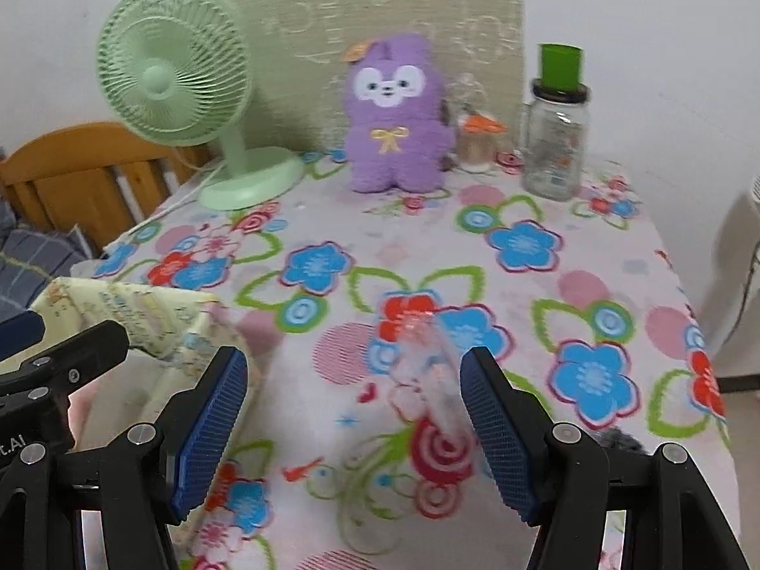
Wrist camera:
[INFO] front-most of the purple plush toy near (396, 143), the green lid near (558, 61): the green lid
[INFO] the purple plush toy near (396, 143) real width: 11.8 centimetres
